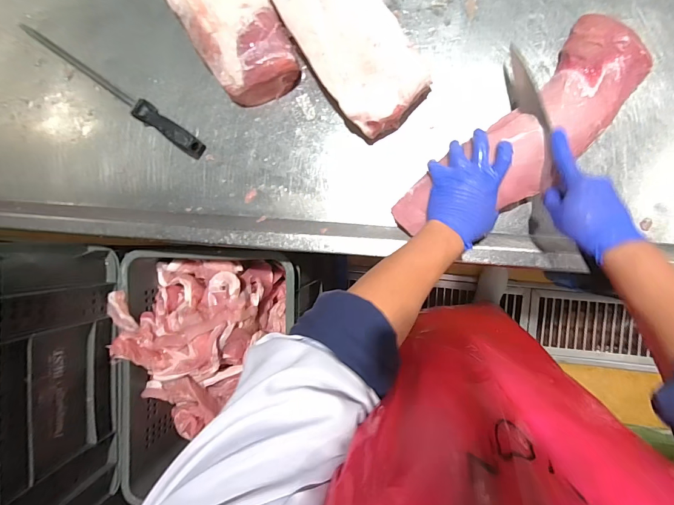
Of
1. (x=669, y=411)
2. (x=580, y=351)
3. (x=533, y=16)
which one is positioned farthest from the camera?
(x=580, y=351)

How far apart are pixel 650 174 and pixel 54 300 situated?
3.192ft

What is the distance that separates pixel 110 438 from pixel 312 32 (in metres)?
0.824

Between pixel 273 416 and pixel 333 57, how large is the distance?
476mm

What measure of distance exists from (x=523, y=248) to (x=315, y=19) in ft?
1.497

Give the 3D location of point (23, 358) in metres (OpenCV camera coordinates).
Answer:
(-0.469, 0.159, 0.548)

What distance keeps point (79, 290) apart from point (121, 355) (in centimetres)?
14.3

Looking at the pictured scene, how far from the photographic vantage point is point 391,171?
549 millimetres

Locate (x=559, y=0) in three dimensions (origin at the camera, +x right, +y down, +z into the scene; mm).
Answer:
(341, -386, 496)

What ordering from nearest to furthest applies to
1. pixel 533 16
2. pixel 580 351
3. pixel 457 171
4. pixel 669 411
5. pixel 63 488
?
pixel 669 411
pixel 457 171
pixel 533 16
pixel 63 488
pixel 580 351

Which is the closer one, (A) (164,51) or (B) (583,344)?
(A) (164,51)

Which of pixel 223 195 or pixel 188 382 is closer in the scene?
pixel 223 195

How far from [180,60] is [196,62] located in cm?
3.0

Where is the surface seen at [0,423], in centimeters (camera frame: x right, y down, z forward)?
(-47.1, 24.2, 51.7)

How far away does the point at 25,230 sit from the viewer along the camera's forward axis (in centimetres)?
64.6

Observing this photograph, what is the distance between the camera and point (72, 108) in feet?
2.121

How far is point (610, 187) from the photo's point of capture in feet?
1.276

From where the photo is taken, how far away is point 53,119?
649 millimetres

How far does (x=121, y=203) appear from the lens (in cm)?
62.0

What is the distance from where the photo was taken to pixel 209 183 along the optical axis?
60.1 cm

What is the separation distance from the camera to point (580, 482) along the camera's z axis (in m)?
0.206

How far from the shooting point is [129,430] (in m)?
0.723

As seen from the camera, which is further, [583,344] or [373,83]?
[583,344]
